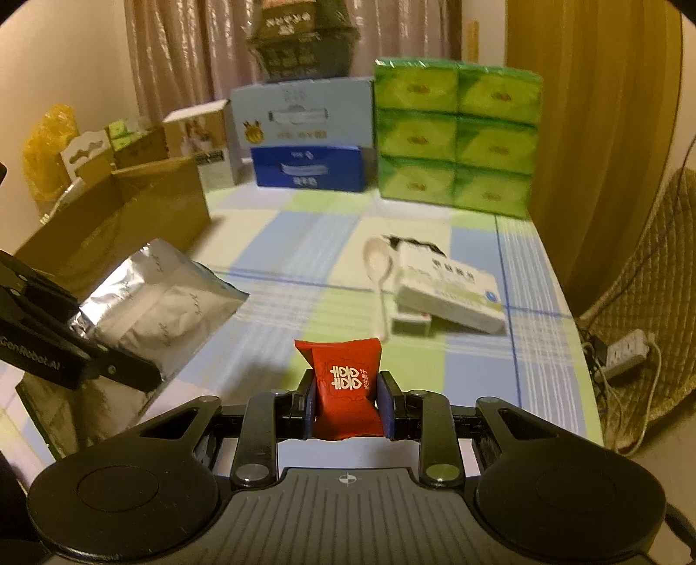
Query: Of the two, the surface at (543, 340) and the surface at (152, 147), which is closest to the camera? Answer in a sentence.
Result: Of the two, the surface at (543, 340) and the surface at (152, 147), the one nearest the camera is the surface at (543, 340).
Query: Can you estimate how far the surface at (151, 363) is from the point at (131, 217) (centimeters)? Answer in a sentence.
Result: Measured in 3D, the distance from the point at (131, 217) to the surface at (151, 363) is 26 cm.
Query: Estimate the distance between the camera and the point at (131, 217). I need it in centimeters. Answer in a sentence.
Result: The depth of the point at (131, 217) is 33 cm.
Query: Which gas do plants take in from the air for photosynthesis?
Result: Carbon dioxide
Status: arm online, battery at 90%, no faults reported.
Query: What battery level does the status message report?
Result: The battery is at 90%.
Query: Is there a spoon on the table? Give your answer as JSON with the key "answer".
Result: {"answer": "yes"}
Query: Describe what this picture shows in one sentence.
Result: A black robot gripper holds a small red packet in front of a table with a checked cover, with boxes and green packs stacked at the far end.
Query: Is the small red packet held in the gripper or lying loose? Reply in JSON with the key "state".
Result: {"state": "held in the gripper"}
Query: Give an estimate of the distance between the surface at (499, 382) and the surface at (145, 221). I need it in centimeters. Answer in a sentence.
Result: Measured in 3D, the distance from the surface at (499, 382) to the surface at (145, 221) is 46 cm.
